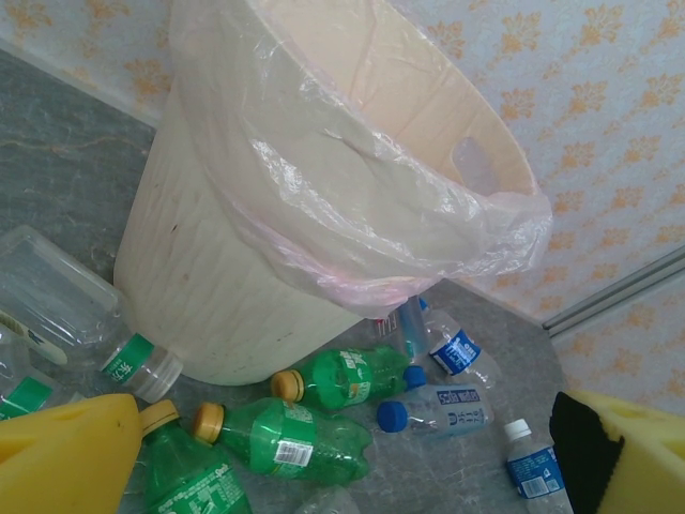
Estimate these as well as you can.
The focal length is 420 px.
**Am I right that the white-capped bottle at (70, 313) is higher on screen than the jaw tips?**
Yes.

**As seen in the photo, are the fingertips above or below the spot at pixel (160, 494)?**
In the photo, the fingertips are above the spot at pixel (160, 494).

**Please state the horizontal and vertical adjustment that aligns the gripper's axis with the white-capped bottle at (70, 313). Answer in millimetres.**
Move the gripper 198 mm left and 96 mm down.

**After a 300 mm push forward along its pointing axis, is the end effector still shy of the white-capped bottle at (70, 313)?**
No.

